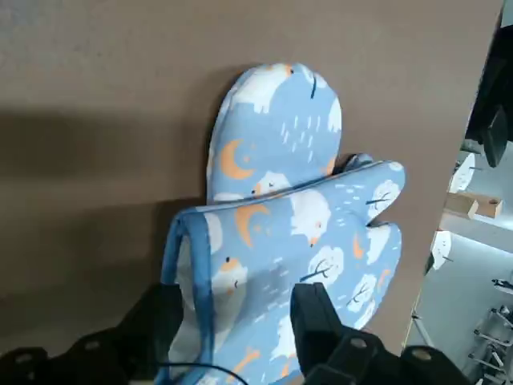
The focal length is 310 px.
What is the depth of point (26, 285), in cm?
15.2
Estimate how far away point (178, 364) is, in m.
0.168
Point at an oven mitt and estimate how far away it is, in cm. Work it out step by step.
Location: (276, 134)
Edges: (274, 64), (274, 191)
Apparent size = 191 - 64 = 127 px
Physical size ~ 7.7 cm
Depth = focal length * physical size / apparent size = 310 * 7.7 / 127 = 18.8 cm
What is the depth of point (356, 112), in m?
0.261
